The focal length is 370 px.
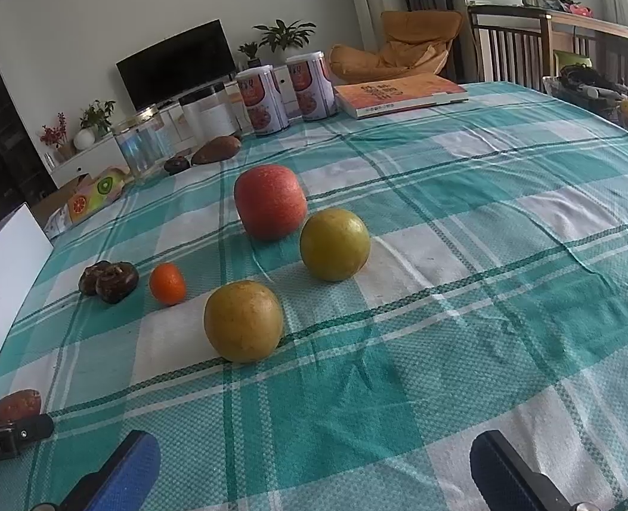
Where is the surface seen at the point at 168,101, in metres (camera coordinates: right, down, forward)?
(-1.152, -1.301, 2.646)

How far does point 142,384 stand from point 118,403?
0.079 ft

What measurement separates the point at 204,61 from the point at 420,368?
3012 mm

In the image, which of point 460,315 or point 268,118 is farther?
point 268,118

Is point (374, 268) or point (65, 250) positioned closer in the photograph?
point (374, 268)

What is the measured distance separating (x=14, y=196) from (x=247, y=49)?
7.917 feet

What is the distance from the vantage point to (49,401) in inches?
9.27

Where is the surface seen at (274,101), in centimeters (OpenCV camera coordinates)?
(-6.6, -26.4, 58.5)

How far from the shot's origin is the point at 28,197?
8.541 ft

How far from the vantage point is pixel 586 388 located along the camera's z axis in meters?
0.15

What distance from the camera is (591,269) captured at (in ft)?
0.70

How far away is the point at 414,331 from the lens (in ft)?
0.69

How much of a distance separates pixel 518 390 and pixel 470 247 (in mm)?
126

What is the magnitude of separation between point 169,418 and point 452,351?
0.572 feet

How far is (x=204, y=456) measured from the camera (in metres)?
0.17

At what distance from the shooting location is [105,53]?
230.9cm

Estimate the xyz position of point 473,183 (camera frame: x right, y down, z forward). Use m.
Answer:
(0.156, -0.076, 0.337)

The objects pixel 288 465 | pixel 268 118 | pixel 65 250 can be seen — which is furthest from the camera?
pixel 268 118

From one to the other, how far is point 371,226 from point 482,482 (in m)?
0.24

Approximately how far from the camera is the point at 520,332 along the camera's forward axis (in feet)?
0.62

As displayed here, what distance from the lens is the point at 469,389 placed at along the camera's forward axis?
169 mm

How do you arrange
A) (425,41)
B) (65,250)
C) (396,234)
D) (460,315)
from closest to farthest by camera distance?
(460,315) → (396,234) → (65,250) → (425,41)

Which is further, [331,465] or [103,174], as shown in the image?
[103,174]
